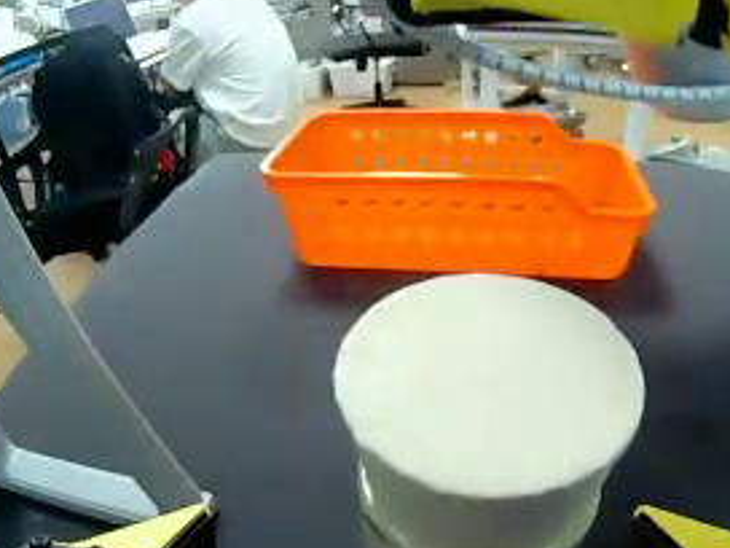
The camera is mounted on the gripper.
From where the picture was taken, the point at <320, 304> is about 42.2 cm away.
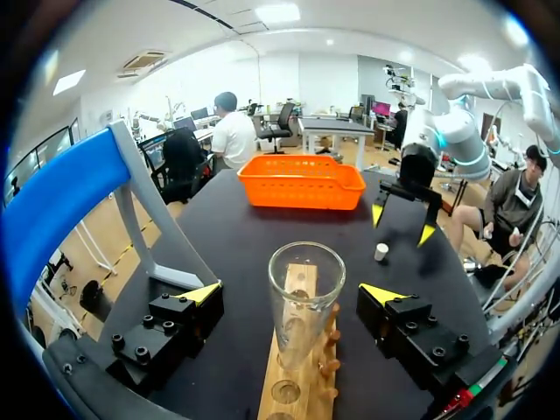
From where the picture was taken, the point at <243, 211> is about 44.3 cm away.
